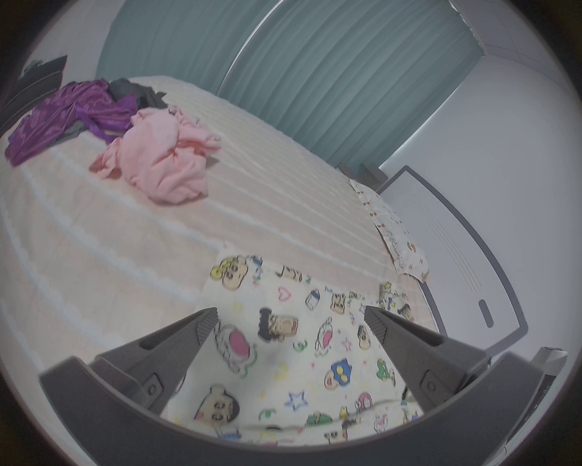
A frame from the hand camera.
the spot at (192, 200) depth from viewpoint: 22.8 cm
distance from the spot at (359, 107) to the spot at (409, 154): 62.8 cm
camera proximity the spot at (312, 305) vs the spot at (359, 107): The spot at (312, 305)
true distance the spot at (314, 370) to the spot at (192, 200): 31.0 cm
farthest of the spot at (409, 154) and the spot at (184, 108): The spot at (409, 154)
the spot at (314, 370) distance from viewpoint: 16.8 cm
